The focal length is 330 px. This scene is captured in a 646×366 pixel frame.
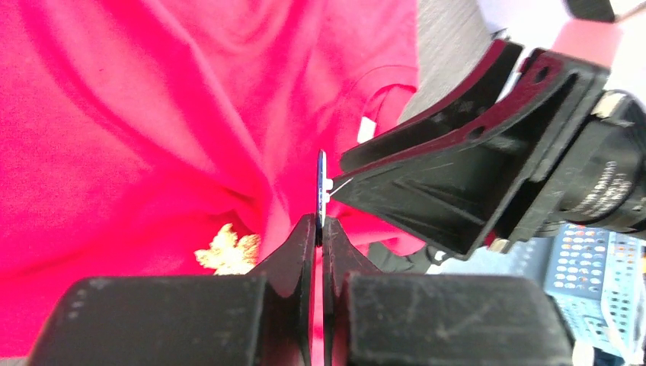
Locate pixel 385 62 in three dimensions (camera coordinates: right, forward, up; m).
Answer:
(0.064, 0.337, 0.124)

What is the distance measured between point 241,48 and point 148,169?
11.1cm

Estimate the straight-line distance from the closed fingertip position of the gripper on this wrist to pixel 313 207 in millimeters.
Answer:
124

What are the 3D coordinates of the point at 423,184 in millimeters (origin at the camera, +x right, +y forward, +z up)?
(52, 171, -1)

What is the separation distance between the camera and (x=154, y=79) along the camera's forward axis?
203 millimetres

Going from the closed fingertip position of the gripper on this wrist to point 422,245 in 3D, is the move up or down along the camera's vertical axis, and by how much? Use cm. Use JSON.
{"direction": "down", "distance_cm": 4.7}

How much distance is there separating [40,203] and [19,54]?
3.03 inches

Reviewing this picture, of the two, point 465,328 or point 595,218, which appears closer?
point 465,328

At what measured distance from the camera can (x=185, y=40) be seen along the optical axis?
0.654 ft

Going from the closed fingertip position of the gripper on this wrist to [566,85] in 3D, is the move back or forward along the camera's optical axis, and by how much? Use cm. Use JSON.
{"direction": "back", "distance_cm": 2.1}

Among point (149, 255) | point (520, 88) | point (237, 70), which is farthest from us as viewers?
point (237, 70)

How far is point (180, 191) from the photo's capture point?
21.0cm

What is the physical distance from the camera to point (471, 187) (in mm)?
166

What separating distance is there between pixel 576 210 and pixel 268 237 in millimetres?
173

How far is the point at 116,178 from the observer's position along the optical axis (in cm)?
19.0

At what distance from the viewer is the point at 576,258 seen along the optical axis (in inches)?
22.05

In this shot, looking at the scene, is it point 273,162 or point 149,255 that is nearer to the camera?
point 149,255

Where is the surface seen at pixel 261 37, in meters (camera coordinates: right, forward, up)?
(-0.048, 0.253, 0.113)

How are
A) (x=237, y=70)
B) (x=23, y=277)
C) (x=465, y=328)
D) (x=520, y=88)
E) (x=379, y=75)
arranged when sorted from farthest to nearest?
(x=379, y=75), (x=237, y=70), (x=23, y=277), (x=520, y=88), (x=465, y=328)

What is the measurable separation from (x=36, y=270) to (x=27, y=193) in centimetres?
4.0

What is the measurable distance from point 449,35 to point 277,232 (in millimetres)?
357

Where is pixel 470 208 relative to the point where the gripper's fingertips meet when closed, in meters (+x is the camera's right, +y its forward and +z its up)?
(0.079, 0.019, 0.006)

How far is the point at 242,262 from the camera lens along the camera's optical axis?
221mm

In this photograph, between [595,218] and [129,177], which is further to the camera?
[129,177]

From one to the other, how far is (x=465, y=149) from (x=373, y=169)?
1.80 inches

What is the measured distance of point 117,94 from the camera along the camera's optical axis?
19.2 centimetres

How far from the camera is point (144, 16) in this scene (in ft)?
0.636
